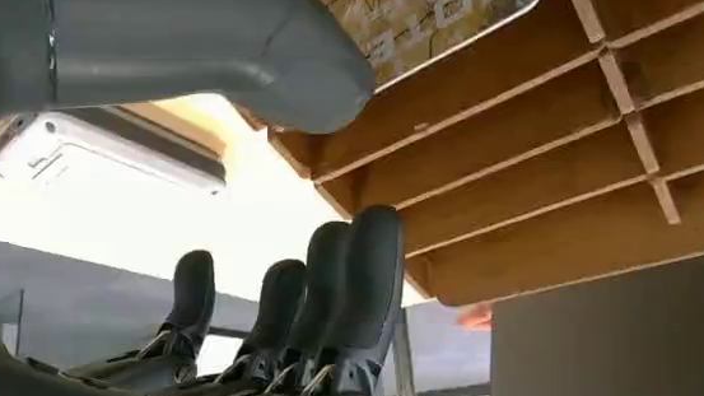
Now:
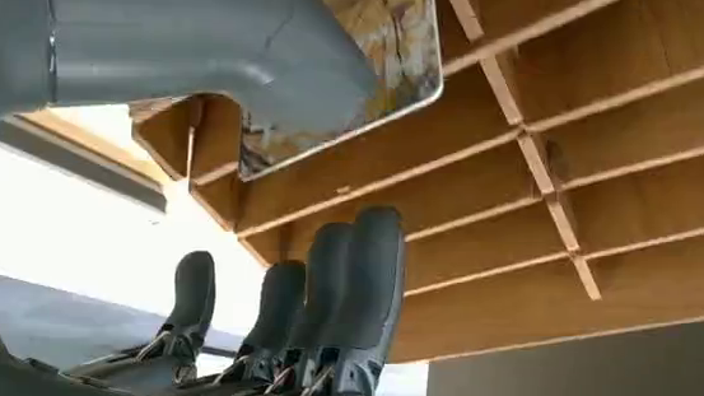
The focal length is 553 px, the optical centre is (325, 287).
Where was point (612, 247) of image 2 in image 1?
[694, 166]
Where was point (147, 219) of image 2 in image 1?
[204, 191]
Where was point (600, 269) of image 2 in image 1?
[680, 190]
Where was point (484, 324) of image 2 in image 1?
[560, 256]
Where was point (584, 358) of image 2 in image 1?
[656, 296]
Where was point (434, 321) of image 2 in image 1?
[508, 258]
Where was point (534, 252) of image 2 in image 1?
[613, 177]
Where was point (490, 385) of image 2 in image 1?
[559, 329]
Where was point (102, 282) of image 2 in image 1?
[162, 259]
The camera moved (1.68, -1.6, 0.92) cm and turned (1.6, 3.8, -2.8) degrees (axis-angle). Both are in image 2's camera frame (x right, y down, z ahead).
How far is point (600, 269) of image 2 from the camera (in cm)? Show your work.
Same point in image 1: (680, 190)
Lens distortion: small
Corrected for the turn = (680, 190) rotated by (-1.6, -3.8, 2.8) degrees = (633, 225)
Shift in y = 225 - 269 = -44 px
Pixels from centre = 225 - 287 = -62 px
Depth = (focal length * move down - pixels from centre * move ahead) / shift = (553 * (-1.6) - (-62) * 0.92) / (-44) = (-884.8 - (-57.04)) / (-44) = -827.76 / (-44) = 18.8 cm
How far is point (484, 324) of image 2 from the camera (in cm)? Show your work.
Same point in image 1: (560, 256)
Lens distortion: small
Corrected for the turn = (560, 256) rotated by (-1.6, -3.8, 2.8) degrees = (518, 282)
Shift in y = 282 - 324 = -42 px
Pixels from centre = 282 - 287 = -5 px
Depth = (focal length * move down - pixels from centre * move ahead) / shift = (553 * (-1.6) - (-5) * 0.92) / (-42) = (-884.8 - (-4.6)) / (-42) = -880.2 / (-42) = 21.0 cm
